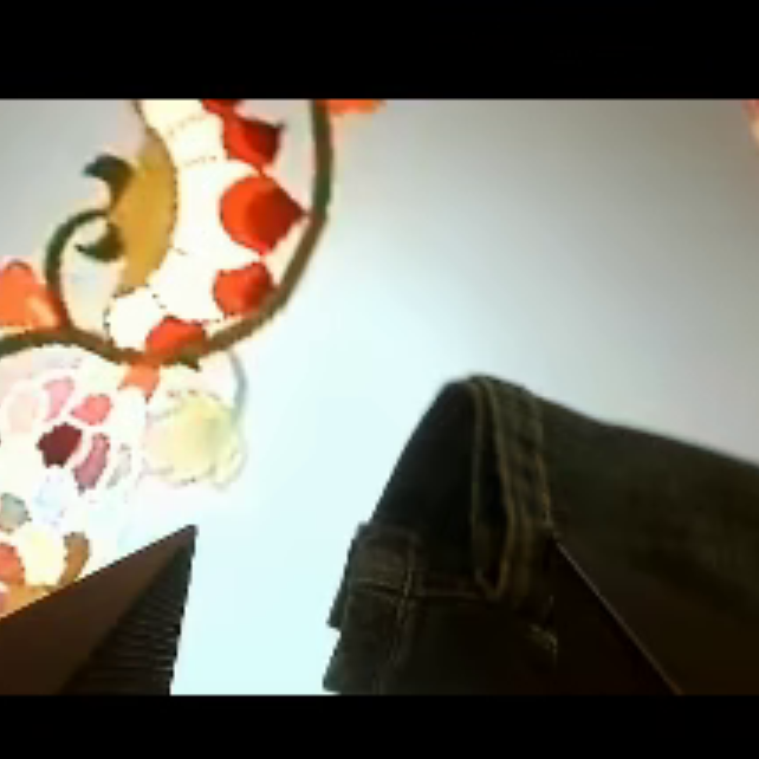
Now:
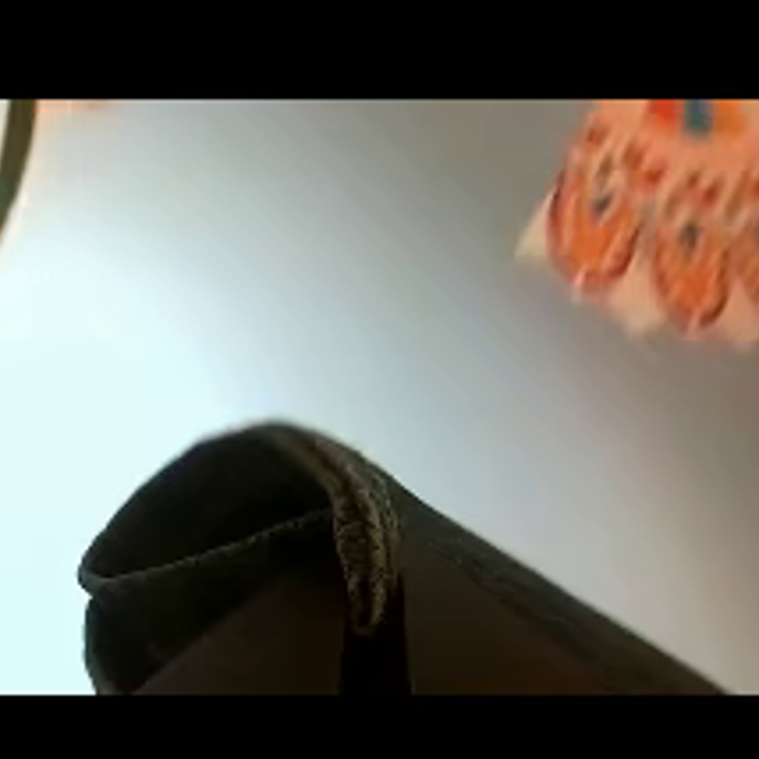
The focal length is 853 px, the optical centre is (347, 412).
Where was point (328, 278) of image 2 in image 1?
[586, 193]
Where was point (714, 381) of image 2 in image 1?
out of view
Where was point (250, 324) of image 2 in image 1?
[526, 243]
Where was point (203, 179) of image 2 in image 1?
[471, 132]
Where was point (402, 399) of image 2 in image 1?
[666, 284]
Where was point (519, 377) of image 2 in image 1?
out of view
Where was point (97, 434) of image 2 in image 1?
[421, 348]
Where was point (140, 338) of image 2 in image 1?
[441, 270]
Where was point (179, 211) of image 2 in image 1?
[456, 162]
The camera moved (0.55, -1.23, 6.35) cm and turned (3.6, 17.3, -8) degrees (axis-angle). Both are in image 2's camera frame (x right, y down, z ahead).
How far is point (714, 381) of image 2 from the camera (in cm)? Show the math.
Same point in image 1: out of view, so can't triangulate
Depth by eye ≈ 31.1 cm
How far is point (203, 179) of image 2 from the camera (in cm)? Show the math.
Same point in image 1: (471, 132)
Lens distortion: small
Without the rotation = (471, 132) rotated by (-3.6, -17.3, 8) degrees = (246, 193)
Parallax in x = 246 − 203 = 43 px
Pixels from centre = 246 − 347 = -101 px
Depth = (focal length × move right − pixels from centre × move ahead) ÷ parallax = (853 × 0.55 − (-101) × 6.35) ÷ 43 = (469.15 − (-641.35)) ÷ 43 = 1110.5 ÷ 43 = 25.8 cm
